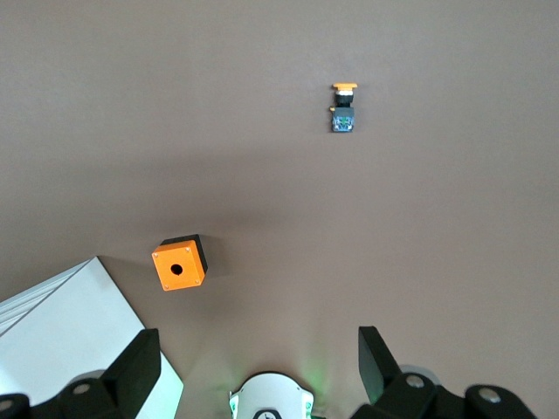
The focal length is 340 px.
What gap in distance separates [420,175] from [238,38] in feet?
1.284

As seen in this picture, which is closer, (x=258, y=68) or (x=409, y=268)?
(x=258, y=68)

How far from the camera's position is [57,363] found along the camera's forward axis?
47.6 cm

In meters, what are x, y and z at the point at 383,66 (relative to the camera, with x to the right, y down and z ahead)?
(0.169, -0.238, 0.555)

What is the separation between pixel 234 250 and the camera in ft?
2.147

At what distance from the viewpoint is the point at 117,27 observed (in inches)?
21.29

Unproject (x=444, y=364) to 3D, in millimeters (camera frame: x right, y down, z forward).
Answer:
(355, 336, 732)

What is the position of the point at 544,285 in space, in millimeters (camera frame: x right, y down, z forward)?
(527, 149, 671)

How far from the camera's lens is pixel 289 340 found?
716 millimetres

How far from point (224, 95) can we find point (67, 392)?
1.751ft

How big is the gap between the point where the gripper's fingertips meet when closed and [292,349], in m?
0.608

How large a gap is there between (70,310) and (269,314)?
356mm

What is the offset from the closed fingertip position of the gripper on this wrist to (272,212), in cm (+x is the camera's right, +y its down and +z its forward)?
(-0.5, -5.7, 46.7)

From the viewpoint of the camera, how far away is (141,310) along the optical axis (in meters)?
0.695

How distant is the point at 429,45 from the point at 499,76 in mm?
130

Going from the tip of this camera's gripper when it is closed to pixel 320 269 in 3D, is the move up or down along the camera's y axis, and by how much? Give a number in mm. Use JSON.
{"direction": "down", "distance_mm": 55}

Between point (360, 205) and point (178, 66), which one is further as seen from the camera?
point (360, 205)

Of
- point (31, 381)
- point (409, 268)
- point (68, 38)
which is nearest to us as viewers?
point (31, 381)

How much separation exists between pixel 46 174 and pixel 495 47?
0.805 meters

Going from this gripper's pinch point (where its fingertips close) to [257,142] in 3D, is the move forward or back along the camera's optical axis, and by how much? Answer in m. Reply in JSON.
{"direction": "forward", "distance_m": 0.430}

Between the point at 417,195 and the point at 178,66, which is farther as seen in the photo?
the point at 417,195

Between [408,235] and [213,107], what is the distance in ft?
1.399

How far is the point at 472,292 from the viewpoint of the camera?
0.678 meters

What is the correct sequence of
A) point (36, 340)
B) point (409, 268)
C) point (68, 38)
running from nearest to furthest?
point (36, 340) → point (68, 38) → point (409, 268)

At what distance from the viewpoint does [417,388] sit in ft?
0.329

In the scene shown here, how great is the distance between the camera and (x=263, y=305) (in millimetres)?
690

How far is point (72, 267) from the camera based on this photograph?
656mm
